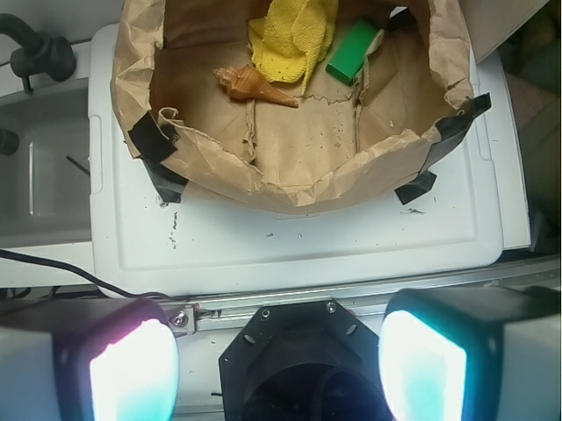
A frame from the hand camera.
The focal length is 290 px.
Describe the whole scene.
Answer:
An open brown paper bag sits on a white plastic surface, with a yellow cloth, a green block and an orange-brown shell-shaped object inside it. A grey sink and a dark faucet are on the left. Two glowing gripper fingers and a black bracket are at the bottom of the view.
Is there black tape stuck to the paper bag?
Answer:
Yes, pieces of black tape are stuck to the bag.
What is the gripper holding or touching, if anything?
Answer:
The gripper doesn't appear to be holding anything, as the space between its fingers has no object in it.
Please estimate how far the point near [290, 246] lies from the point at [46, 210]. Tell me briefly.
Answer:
Straight line: 33 cm.
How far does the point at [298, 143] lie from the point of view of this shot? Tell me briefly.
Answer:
About 29 cm.
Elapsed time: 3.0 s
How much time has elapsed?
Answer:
3.0 seconds have elapsed.
